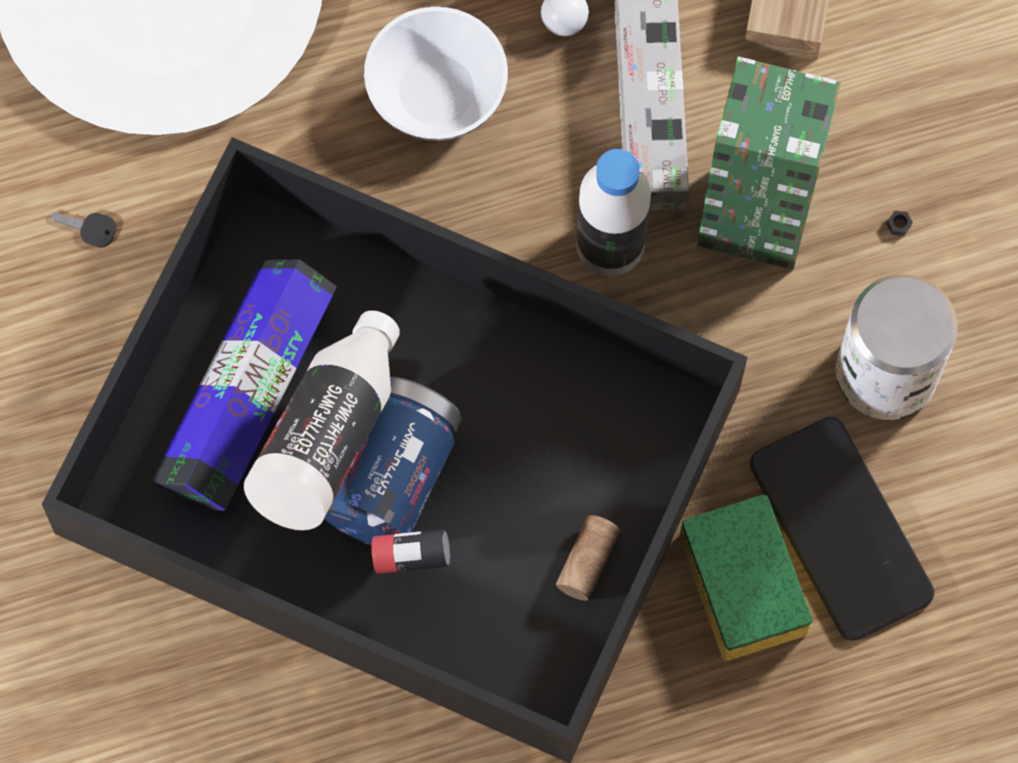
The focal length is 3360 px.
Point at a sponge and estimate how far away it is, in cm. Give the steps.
Pixel: (745, 577)
Edge pixels: (720, 508), (770, 646)
Size in pixels = √((770 − 720)² + (646 − 508)²) = 147 px
True size ≈ 10.2 cm
Distance = focal length × true size / size in pixels = 3360 × 10.2 / 147 = 233.1 cm
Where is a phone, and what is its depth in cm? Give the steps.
Pixel: (841, 528)
Edge pixels: (790, 434), (893, 621)
Size in pixels = √((893 − 790)² + (621 − 434)²) = 213 px
True size ≈ 15.3 cm
Distance = focal length × true size / size in pixels = 3360 × 15.3 / 213 = 241.4 cm
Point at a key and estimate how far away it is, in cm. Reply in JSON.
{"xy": [91, 227], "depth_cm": 244.8}
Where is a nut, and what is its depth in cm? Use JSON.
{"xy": [902, 216], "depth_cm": 245.4}
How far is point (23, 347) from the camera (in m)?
2.422
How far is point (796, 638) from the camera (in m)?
2.356
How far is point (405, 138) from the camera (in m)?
2.476
